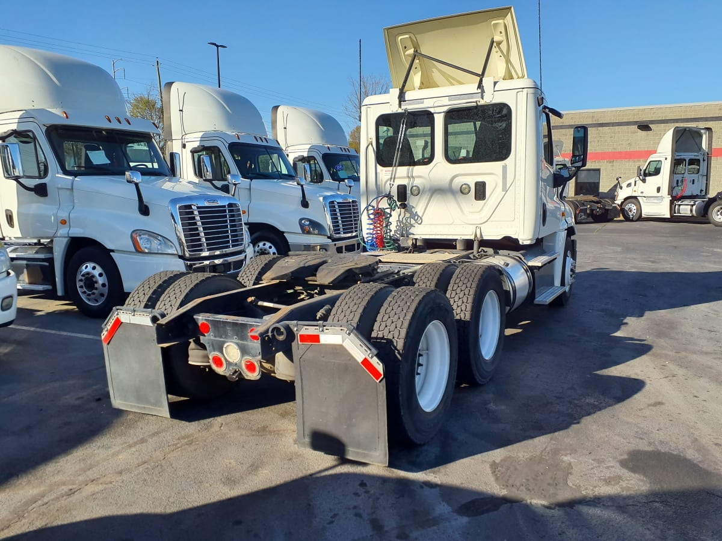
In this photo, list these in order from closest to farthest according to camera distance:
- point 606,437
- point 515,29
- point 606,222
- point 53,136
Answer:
1. point 606,437
2. point 515,29
3. point 53,136
4. point 606,222

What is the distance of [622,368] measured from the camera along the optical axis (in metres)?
5.56

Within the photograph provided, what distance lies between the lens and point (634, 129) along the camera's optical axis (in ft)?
99.1

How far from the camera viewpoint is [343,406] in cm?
335

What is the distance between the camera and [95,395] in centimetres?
479

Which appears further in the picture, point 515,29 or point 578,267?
point 578,267

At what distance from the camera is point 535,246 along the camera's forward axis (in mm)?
7668

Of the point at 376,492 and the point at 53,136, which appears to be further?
the point at 53,136

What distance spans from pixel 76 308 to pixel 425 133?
18.2 ft

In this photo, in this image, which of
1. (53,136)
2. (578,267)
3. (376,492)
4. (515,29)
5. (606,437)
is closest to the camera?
(376,492)

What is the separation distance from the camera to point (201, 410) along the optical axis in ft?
14.7

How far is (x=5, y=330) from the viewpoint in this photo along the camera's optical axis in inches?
271

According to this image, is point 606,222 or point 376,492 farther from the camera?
point 606,222

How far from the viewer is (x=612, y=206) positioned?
999 inches

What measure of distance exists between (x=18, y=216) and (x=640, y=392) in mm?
8160

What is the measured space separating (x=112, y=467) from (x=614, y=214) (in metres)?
26.8

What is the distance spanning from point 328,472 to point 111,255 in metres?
5.14

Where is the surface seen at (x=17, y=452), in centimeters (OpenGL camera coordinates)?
(-235, -124, -380)

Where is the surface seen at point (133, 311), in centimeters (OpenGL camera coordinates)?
(-161, -29, -394)

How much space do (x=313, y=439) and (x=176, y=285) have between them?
5.73 ft

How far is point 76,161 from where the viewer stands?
25.6ft

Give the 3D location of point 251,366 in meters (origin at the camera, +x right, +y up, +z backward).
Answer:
(-0.72, -0.63, -3.67)

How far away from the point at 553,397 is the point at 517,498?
174cm
